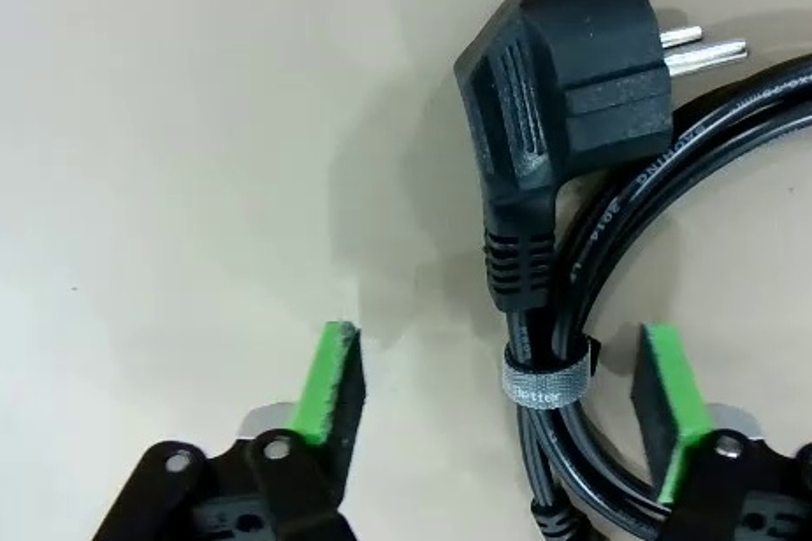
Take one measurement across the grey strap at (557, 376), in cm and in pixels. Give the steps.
Physical size ≈ 2.1 cm
Endpoints: (502, 381), (592, 374)
Apparent size = √((592 − 502)² + (381 − 374)²) = 90 px
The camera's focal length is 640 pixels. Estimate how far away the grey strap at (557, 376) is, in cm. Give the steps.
Distance = focal length × physical size ÷ apparent size = 640 × 2.1 ÷ 90 = 14.9 cm
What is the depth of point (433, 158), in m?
0.143
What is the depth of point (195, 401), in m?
0.179
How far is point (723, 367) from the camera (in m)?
0.150
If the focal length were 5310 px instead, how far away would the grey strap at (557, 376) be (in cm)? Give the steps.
Distance = focal length × physical size ÷ apparent size = 5310 × 2.1 ÷ 90 = 123.9 cm
